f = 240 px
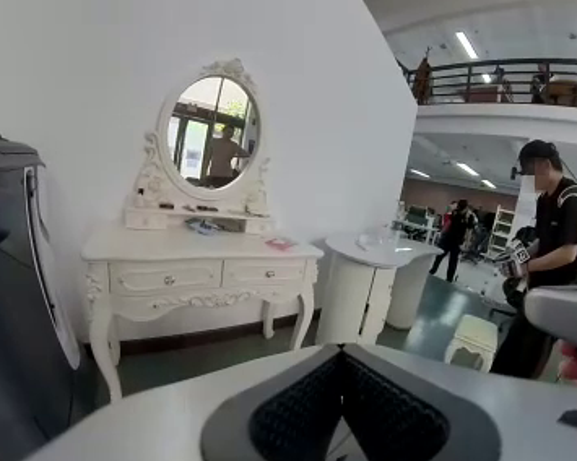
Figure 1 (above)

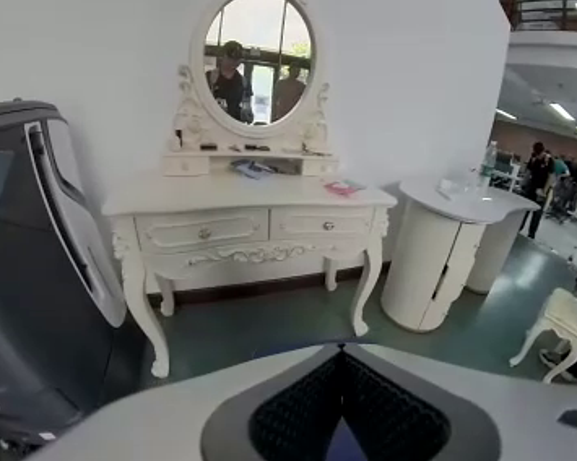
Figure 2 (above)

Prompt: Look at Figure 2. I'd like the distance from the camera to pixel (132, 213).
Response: 0.67 m

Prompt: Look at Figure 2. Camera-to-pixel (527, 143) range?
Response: 3.85 m

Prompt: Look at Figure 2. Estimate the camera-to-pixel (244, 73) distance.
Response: 0.93 m

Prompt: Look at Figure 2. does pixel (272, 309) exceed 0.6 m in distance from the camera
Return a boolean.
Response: True

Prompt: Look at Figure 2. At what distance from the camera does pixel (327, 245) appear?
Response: 0.90 m

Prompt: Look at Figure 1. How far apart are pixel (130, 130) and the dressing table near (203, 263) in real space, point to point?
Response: 0.68 m

